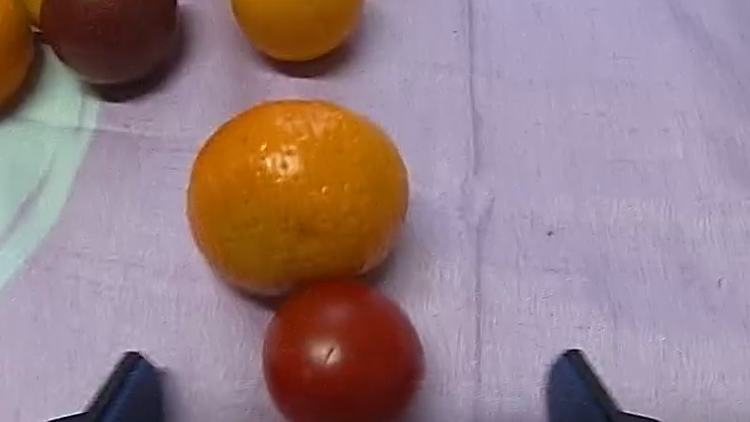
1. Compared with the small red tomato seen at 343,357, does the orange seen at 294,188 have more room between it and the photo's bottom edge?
yes
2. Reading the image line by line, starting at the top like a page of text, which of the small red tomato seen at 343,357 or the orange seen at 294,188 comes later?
the small red tomato
